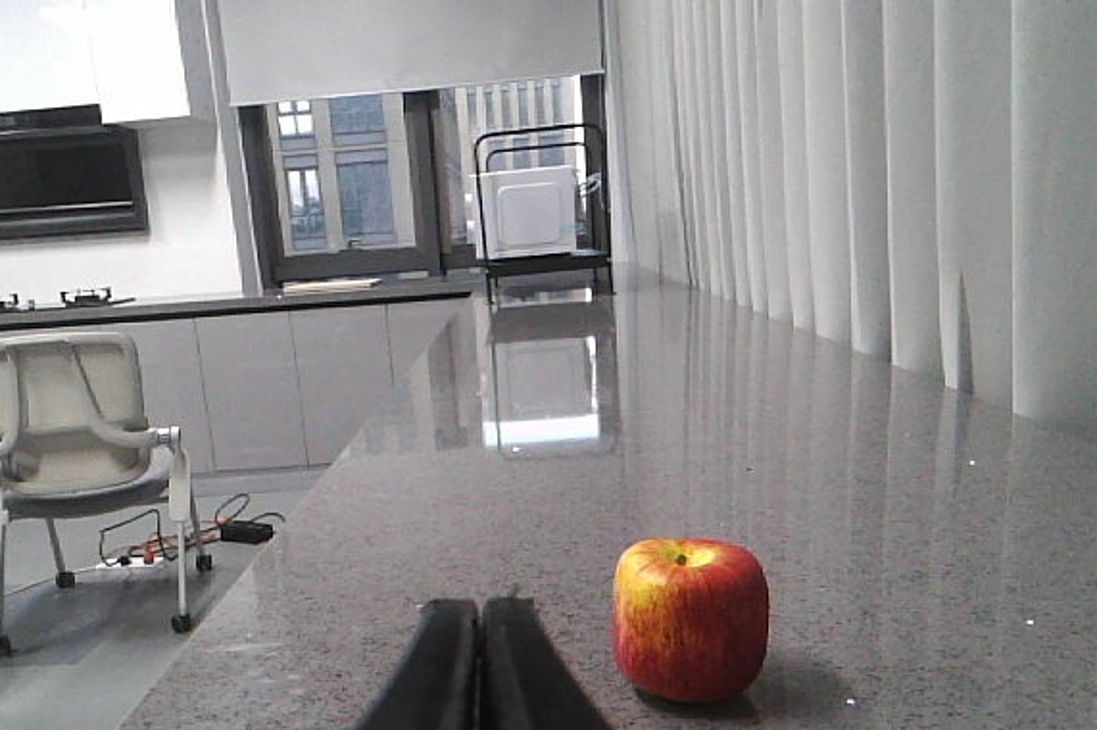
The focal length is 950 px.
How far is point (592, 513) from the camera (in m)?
0.69
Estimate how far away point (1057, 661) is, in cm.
42.0
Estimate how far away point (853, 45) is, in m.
1.18
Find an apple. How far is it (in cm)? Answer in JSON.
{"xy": [688, 594], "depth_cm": 38.5}
